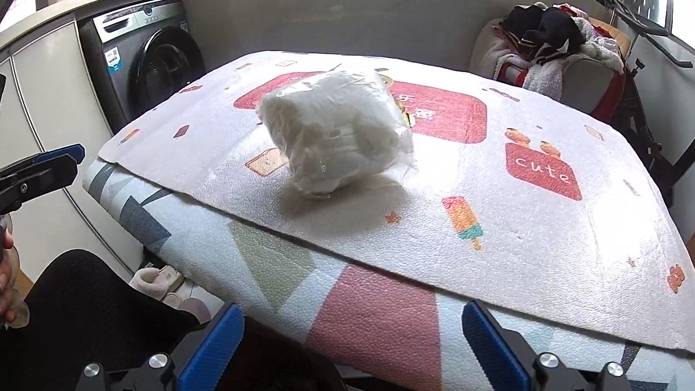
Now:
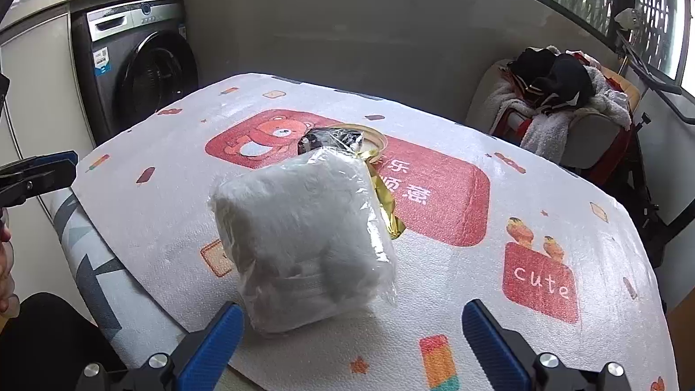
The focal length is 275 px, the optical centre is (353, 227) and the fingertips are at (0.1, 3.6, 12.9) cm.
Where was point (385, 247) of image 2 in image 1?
[403, 124]
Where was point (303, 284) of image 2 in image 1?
[342, 142]
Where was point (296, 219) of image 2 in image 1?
[332, 101]
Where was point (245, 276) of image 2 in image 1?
[294, 147]
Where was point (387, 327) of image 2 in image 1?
[412, 192]
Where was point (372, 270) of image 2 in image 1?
[394, 131]
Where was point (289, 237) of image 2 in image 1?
[327, 112]
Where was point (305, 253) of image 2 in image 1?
[341, 121]
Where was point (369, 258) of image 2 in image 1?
[391, 123]
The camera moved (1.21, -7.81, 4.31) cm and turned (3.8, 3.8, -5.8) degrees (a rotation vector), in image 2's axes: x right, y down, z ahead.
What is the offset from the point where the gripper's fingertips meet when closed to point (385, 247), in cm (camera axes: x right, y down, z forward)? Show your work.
Match in image 1: (403, 124)
Lens distortion: too large to triangulate
Depth ~ 16.2 cm
Right of the camera = (x - centre x) * depth / focal length = (385 - 353) * 16.2 / 275 = 1.9 cm
Down from the camera = (y - centre y) * depth / focal length = (247 - 227) * 16.2 / 275 = 1.2 cm
From the fingertips = (right, down, depth) - fingertips = (1.9, 1.2, 16.2) - (0.1, 3.6, 12.9) = (1.8, -2.4, 3.3) cm
Between the fingers? no
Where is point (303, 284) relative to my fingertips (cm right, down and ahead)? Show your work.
Match in image 1: (342, 142)
Lens distortion: small
Corrected for the turn = (342, 142) rotated by (-3.8, -3.8, 5.8) degrees = (332, 160)
Disparity in y = 160 - 284 = -124 px
Pixels from centre = 160 - 227 = -67 px
Depth = (focal length * move down - pixels from centre * move ahead) / disparity = (275 * (-7.81) - (-67) * 4.31) / (-124) = (-2147.75 - (-288.77)) / (-124) = -1858.98 / (-124) = 15.0 cm
Right of the camera = (x - centre x) * depth / focal length = (303 - 353) * 15.0 / 275 = -2.7 cm
Down from the camera = (y - centre y) * depth / focal length = (284 - 227) * 15.0 / 275 = 3.1 cm
From the fingertips = (right, down, depth) - fingertips = (-2.7, 3.1, 15.0) - (0.1, 3.6, 12.9) = (-2.8, -0.5, 2.1) cm
Between the fingers? no
